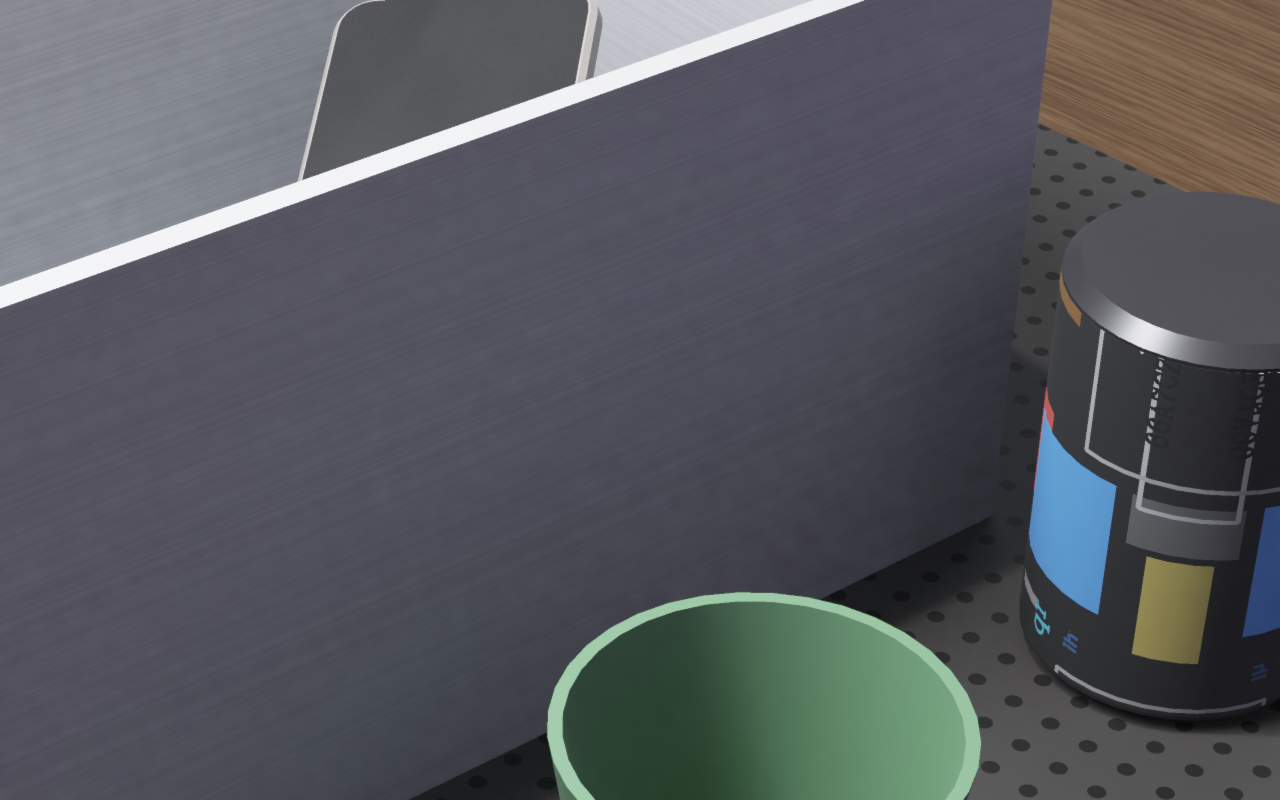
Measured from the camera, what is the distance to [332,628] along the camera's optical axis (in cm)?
66.9

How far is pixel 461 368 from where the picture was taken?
0.656 metres

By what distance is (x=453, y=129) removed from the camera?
629mm

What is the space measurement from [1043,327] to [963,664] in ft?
0.515

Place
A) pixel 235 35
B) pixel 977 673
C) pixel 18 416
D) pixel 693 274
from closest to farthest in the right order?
pixel 18 416
pixel 693 274
pixel 977 673
pixel 235 35

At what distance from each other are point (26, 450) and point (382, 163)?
9.2 cm

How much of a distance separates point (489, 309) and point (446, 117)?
0.141 m

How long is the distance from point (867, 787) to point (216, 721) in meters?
0.140

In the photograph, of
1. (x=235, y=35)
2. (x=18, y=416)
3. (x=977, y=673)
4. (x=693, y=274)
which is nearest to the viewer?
(x=18, y=416)

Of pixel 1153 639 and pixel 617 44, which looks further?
pixel 617 44

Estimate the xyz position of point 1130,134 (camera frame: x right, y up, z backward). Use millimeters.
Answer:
(352, 190, -2202)

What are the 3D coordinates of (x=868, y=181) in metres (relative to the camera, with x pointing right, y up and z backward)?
(0.053, 0.051, -0.712)

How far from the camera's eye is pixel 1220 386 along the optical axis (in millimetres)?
683

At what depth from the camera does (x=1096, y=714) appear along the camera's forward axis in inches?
29.33

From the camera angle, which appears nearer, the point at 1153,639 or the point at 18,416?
the point at 18,416

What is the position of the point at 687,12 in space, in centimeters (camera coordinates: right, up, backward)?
(1.3, 10.5, -83.2)

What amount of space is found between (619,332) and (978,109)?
10.9 centimetres

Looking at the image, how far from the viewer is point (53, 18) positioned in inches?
30.93

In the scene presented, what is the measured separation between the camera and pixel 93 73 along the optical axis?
31.56 inches

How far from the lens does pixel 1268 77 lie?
2.278 metres

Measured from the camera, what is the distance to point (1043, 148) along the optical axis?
0.970m

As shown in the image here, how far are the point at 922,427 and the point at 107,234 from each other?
229 millimetres
